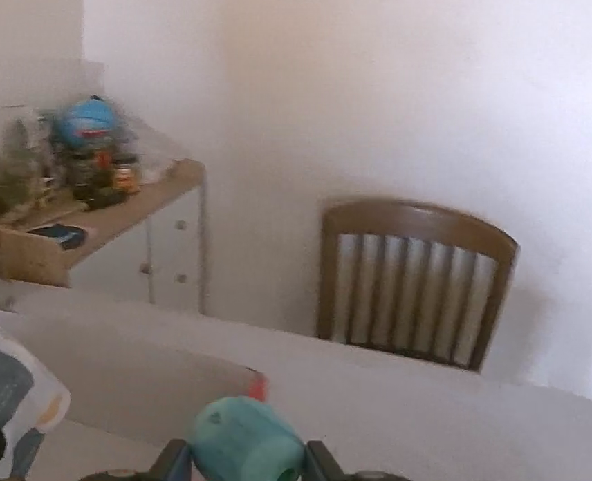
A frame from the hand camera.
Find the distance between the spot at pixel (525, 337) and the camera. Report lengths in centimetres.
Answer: ~124.6 cm
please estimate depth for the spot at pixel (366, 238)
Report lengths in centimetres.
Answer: ~118.5 cm
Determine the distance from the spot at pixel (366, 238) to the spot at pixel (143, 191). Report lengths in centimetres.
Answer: ~51.7 cm
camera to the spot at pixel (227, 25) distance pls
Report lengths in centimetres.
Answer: ~115.6 cm
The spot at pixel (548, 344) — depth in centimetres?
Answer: ~123.7 cm
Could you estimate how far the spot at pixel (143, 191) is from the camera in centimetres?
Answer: ~112.8 cm
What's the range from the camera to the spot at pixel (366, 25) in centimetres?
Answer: ~109.7 cm
